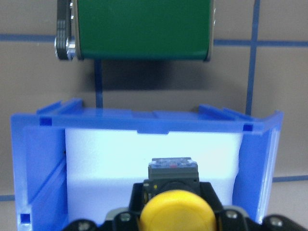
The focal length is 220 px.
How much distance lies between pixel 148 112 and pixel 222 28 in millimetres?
170

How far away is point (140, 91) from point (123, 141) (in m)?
0.078

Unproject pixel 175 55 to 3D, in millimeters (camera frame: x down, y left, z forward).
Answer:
(-72, -24, 265)

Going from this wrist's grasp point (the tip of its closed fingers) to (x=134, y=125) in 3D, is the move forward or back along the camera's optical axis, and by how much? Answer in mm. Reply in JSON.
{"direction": "forward", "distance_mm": 46}

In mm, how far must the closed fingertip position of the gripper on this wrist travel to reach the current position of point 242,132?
105

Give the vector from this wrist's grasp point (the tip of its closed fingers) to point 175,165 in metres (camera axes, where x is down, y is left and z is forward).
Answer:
(-0.020, -0.003, 0.008)

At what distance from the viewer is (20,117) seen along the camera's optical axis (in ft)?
0.635

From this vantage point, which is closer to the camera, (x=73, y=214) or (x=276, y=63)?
(x=73, y=214)

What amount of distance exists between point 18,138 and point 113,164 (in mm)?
149

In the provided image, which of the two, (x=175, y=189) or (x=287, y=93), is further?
(x=287, y=93)

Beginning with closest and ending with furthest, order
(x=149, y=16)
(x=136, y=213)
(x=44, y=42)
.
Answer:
(x=136, y=213) → (x=149, y=16) → (x=44, y=42)

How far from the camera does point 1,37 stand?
0.991 feet

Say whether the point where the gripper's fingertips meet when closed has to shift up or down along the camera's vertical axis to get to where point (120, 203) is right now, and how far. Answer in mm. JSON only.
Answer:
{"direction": "down", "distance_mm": 75}

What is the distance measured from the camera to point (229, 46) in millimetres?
344

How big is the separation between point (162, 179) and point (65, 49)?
18.4 centimetres

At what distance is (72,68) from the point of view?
32.0cm

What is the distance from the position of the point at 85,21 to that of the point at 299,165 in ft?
1.360

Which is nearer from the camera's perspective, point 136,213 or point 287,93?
point 136,213

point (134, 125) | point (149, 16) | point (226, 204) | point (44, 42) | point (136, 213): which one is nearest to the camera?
point (136, 213)

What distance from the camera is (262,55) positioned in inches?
13.87

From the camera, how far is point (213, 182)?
349 mm

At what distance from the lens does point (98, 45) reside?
0.252 meters

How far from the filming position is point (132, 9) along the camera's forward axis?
249 mm

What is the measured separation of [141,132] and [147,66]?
0.496 feet

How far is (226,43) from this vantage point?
34.2cm

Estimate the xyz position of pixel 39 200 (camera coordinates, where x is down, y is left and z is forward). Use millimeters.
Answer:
(89, 120, 233)

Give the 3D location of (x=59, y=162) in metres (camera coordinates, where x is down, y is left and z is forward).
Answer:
(0.063, 0.128, 0.301)
